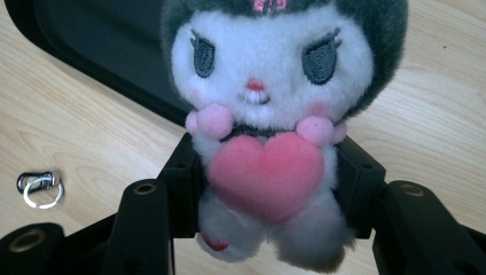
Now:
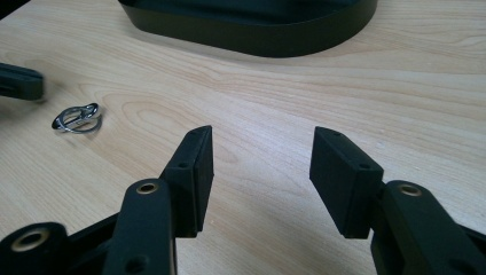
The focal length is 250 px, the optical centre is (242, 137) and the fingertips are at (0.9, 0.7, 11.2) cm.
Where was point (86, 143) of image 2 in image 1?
[58, 207]
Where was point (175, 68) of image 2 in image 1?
[115, 128]
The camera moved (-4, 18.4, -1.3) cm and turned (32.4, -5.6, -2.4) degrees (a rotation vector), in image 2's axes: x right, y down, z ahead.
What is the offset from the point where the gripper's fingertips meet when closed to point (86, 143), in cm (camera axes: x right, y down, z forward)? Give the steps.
Match in image 1: (58, 207)
Lens distortion: small
Without the rotation = (58, 207) rotated by (-32.4, 5.6, 2.4) degrees = (24, 386)
Parallax in y = 386 - 143 = 243 px
Pixels from centre = 386 - 137 = 249 px
Depth = (focal length · move down - pixels from centre · move ahead) / parallax = (250 · 18.4 - 249 · (-1.3)) / 243 = (4600 - (-323.7)) / 243 = 4923.7 / 243 = 20.3 cm
Right of the camera = (x - centre x) · depth / focal length = (86 - 242) · 20.3 / 250 = -12.7 cm
Down from the camera = (y - centre y) · depth / focal length = (143 - 137) · 20.3 / 250 = 0.5 cm
From the fingertips = (right, down, depth) - fingertips = (-12.7, 0.5, 20.3) - (0.9, 0.7, 11.2) = (-13.6, -0.2, 9.1) cm
Would the fingertips close on that exact spot? no
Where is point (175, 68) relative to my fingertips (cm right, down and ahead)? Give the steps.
Match in image 1: (115, 128)
Lens distortion: small
Without the rotation = (115, 128) rotated by (-32.4, 5.6, 2.4) degrees = (126, 274)
Parallax in y = 274 - 68 = 206 px
Pixels from centre = 274 - 137 = 137 px
Depth = (focal length · move down - pixels from centre · move ahead) / parallax = (250 · 18.4 - 137 · (-1.3)) / 206 = (4600 - (-178.1)) / 206 = 4778.1 / 206 = 23.2 cm
Right of the camera = (x - centre x) · depth / focal length = (175 - 242) · 23.2 / 250 = -6.2 cm
Down from the camera = (y - centre y) · depth / focal length = (68 - 137) · 23.2 / 250 = -6.4 cm
From the fingertips = (right, down, depth) - fingertips = (-6.2, -6.4, 23.2) - (0.9, 0.7, 11.2) = (-7.1, -7.1, 12.0) cm
Would the fingertips close on that exact spot? no
